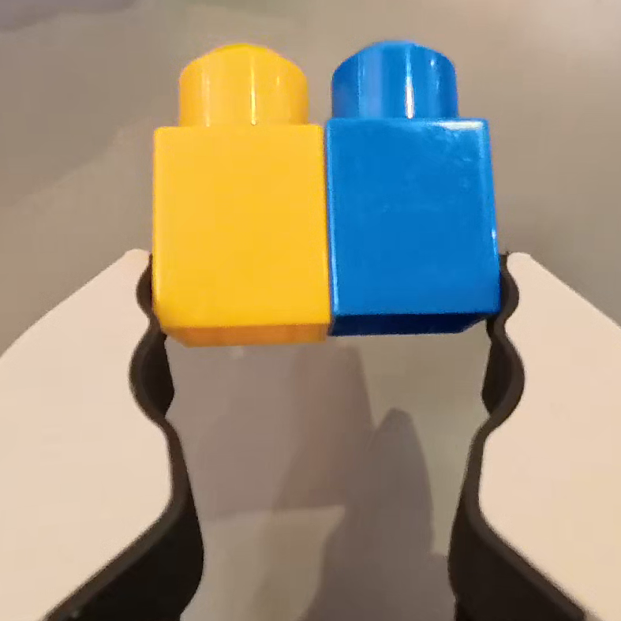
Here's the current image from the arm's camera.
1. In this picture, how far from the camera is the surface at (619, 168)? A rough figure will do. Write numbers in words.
Twenty-three centimetres
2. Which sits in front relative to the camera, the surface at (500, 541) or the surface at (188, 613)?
The surface at (500, 541)
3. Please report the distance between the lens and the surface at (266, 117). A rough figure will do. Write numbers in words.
Twelve centimetres
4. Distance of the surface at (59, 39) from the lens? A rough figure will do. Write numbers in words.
Twenty-nine centimetres
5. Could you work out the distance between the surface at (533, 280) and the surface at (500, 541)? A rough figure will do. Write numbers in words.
Six centimetres
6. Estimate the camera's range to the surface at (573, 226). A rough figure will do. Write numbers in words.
Twenty-two centimetres
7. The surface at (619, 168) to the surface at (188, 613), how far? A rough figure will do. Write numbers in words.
Twenty centimetres
